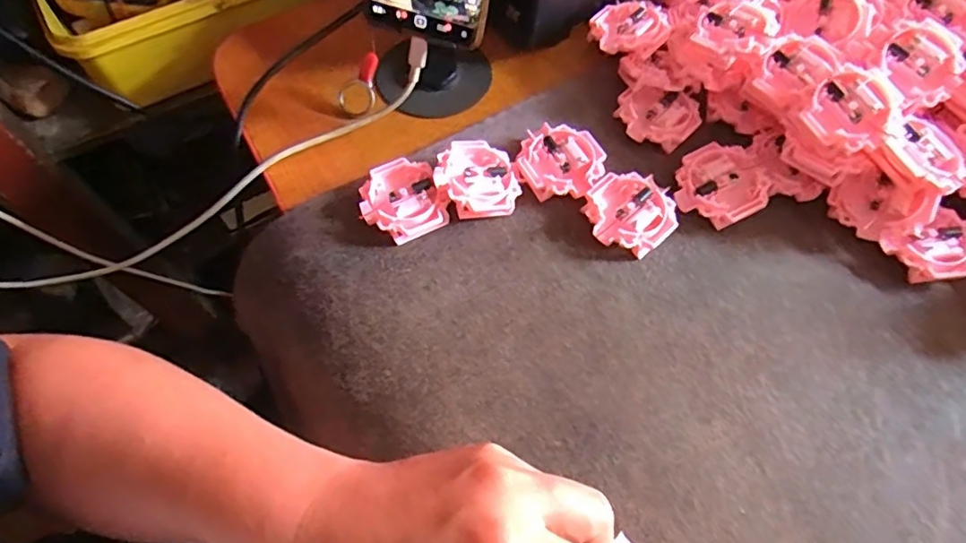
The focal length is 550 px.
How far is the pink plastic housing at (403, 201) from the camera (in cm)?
33.4
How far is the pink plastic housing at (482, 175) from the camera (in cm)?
33.9
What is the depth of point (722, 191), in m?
0.337
